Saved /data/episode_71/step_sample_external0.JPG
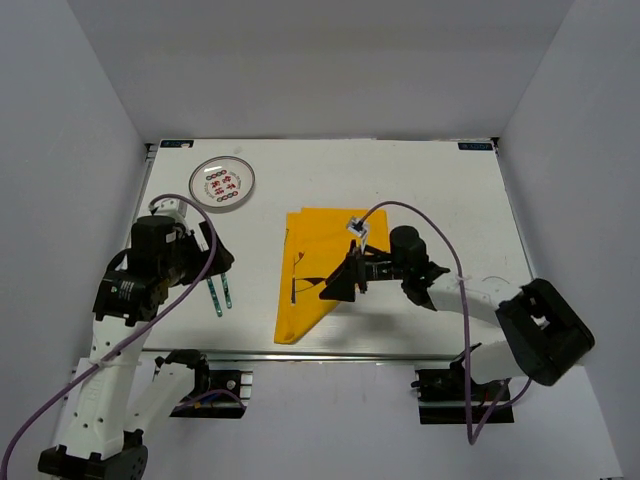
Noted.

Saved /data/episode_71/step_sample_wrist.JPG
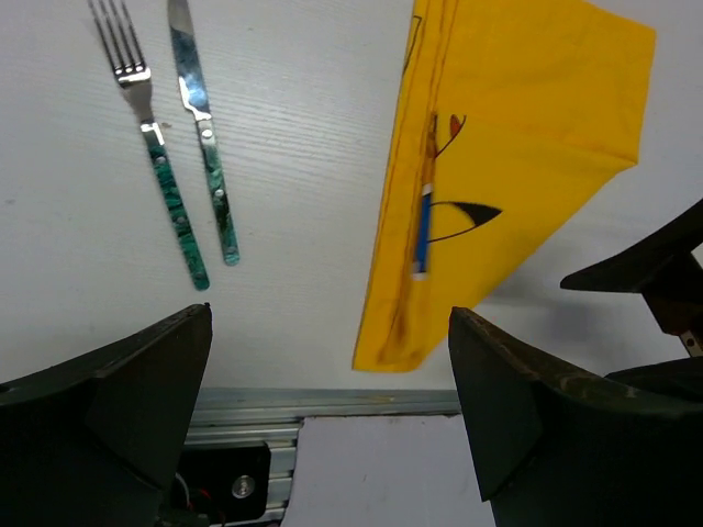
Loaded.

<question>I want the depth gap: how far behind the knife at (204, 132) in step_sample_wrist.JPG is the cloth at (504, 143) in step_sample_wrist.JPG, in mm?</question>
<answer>93</answer>
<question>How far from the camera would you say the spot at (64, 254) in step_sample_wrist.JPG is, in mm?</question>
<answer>315</answer>
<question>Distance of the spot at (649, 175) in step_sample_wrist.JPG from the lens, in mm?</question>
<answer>500</answer>
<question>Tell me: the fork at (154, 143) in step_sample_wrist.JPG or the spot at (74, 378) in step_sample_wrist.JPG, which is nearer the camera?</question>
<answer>spot at (74, 378) in step_sample_wrist.JPG</answer>
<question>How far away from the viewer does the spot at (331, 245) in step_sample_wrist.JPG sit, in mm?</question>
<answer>383</answer>
